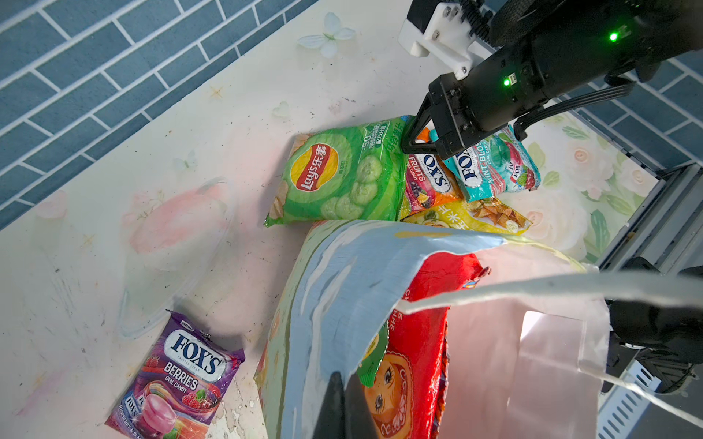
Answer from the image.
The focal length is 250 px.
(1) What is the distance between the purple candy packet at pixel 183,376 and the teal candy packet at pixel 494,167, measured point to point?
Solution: approximately 52.2 centimetres
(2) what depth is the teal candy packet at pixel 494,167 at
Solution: approximately 37.0 centimetres
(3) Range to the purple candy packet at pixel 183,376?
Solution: approximately 33.0 centimetres
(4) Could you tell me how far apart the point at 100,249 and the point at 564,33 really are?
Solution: approximately 60.9 centimetres
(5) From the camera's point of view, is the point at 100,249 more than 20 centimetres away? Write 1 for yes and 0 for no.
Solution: 1
